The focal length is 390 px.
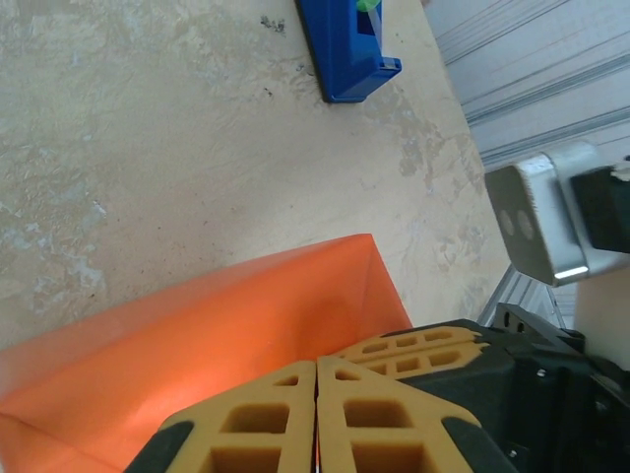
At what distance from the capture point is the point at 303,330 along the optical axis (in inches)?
5.86

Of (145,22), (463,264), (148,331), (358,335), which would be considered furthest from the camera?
(463,264)

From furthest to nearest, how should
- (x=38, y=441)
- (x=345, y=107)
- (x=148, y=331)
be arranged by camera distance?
1. (x=345, y=107)
2. (x=148, y=331)
3. (x=38, y=441)

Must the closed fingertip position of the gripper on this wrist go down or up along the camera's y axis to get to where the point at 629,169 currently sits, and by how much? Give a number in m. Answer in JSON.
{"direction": "up", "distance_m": 0.051}

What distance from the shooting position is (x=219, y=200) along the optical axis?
30.2cm

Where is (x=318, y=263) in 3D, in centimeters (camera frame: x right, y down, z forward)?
(0.3, 1.3, 16.4)

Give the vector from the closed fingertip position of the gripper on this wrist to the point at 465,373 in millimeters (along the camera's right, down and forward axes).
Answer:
(43, 6, 16)

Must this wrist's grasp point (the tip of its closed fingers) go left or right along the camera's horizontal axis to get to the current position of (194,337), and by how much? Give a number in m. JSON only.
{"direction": "left", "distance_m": 0.039}

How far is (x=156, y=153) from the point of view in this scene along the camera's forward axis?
27.4cm

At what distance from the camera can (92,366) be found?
10.8 centimetres

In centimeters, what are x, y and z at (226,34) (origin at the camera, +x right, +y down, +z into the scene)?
(-7.3, -17.2, 33.0)

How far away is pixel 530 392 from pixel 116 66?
0.985 ft

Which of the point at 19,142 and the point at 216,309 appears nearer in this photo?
the point at 216,309

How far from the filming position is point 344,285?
16.5cm

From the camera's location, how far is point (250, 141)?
330 millimetres

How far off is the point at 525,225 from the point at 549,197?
15 mm

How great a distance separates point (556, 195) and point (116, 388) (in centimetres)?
13.7

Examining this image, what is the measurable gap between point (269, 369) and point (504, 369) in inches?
2.98

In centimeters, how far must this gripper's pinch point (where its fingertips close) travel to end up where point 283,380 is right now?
1.6

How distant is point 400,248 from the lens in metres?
0.444

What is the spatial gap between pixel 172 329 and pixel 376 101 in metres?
0.401

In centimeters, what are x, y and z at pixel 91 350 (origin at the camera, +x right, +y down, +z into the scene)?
(-6.8, 3.6, 11.7)

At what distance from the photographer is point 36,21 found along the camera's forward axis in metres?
0.238

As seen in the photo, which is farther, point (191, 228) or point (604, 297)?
point (191, 228)

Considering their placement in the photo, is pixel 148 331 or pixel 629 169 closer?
pixel 629 169

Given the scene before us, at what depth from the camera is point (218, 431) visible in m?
0.061

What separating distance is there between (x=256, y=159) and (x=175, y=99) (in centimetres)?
7.9
